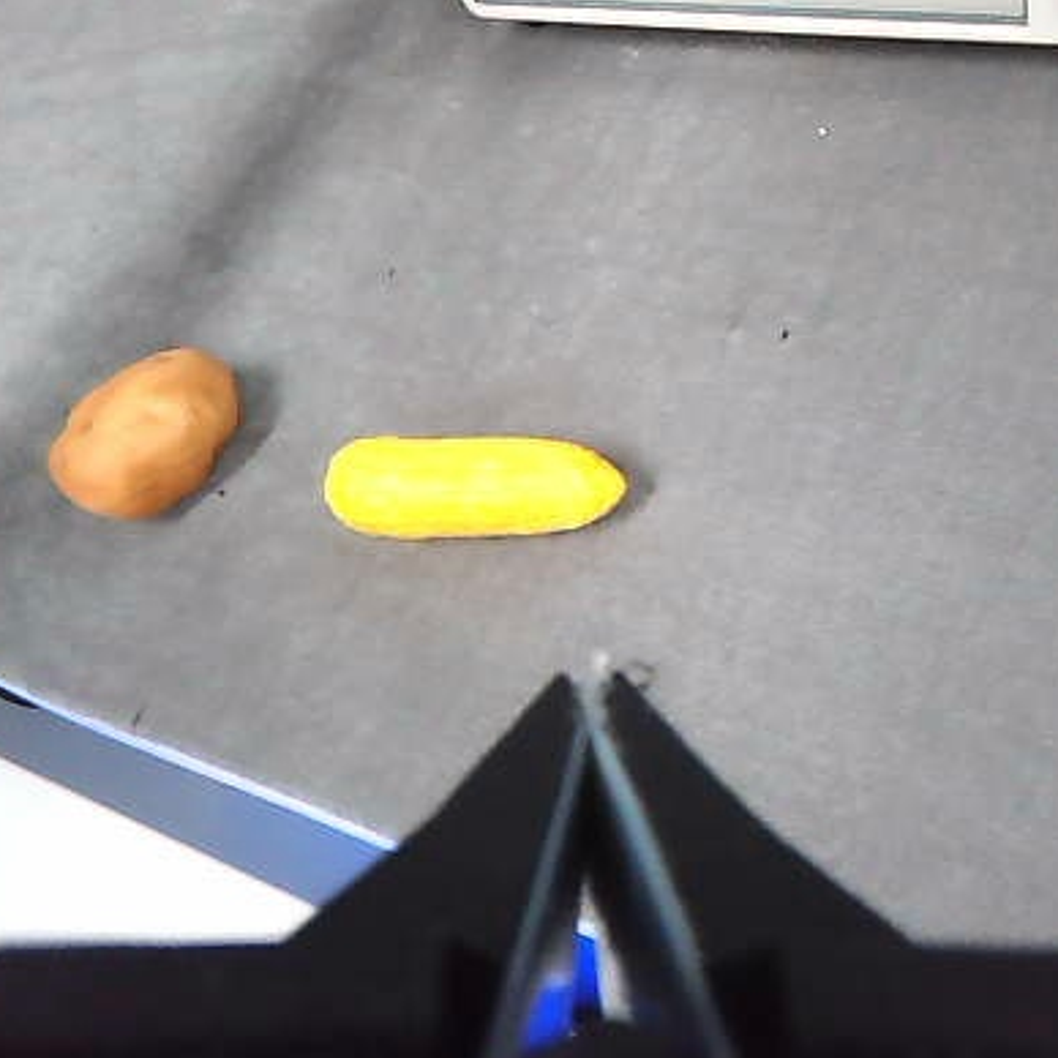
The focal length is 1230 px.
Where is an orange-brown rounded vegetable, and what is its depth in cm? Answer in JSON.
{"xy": [140, 443], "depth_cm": 56.4}
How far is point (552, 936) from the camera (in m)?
0.10
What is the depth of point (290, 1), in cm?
77.8
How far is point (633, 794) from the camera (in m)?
0.10
